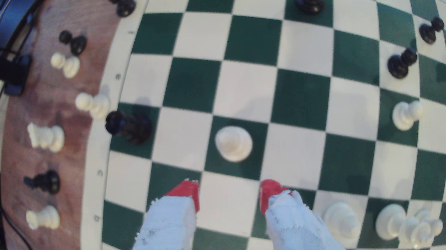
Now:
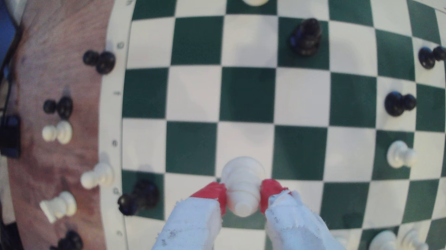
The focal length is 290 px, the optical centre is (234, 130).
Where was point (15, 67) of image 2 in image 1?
[39, 15]
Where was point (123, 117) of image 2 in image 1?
[131, 53]
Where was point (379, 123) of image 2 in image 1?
[382, 82]
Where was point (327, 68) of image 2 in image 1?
[331, 26]
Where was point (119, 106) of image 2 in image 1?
[130, 44]
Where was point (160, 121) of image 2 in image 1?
[166, 58]
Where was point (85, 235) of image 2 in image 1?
[65, 175]
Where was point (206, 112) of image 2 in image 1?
[212, 52]
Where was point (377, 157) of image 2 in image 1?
[382, 115]
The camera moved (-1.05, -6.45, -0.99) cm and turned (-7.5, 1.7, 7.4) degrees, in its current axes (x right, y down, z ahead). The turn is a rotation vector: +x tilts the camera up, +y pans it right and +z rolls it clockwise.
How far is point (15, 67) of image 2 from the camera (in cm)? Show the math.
In image 1: (39, 15)
Lens distortion: too large to triangulate
Depth by eye ≈ 21.6 cm
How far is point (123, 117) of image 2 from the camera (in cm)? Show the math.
In image 1: (131, 53)
Lens distortion: too large to triangulate
Depth by eye ≈ 20.1 cm
